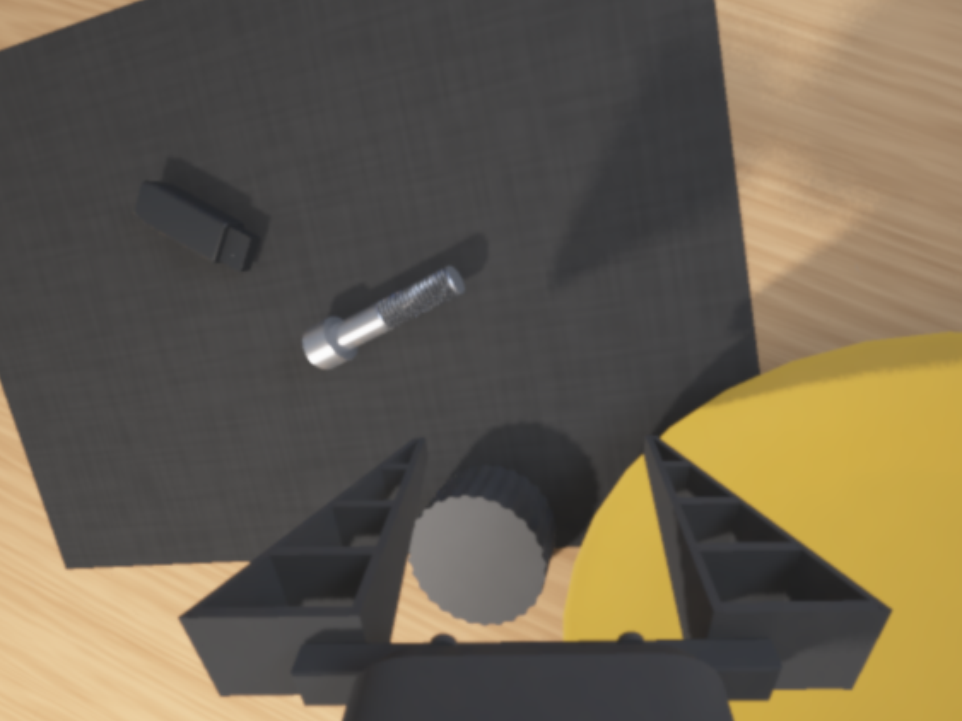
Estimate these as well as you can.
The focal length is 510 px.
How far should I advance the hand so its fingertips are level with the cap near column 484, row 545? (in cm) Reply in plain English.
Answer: The forward distance from the fingertips along the gripper's axis to the cap near column 484, row 545 is 0.8 centimetres.
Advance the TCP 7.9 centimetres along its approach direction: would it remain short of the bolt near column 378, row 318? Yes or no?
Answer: No.
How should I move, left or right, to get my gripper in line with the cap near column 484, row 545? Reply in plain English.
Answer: The cap near column 484, row 545 is positioned to the gripper's left.
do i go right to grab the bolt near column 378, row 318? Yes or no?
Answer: No.
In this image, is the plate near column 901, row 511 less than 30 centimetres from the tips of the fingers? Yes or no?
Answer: Yes.
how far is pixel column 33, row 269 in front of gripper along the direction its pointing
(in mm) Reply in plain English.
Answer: Pixel column 33, row 269 lies ahead of the gripper tips, along the gripper axis, by 103 millimetres.
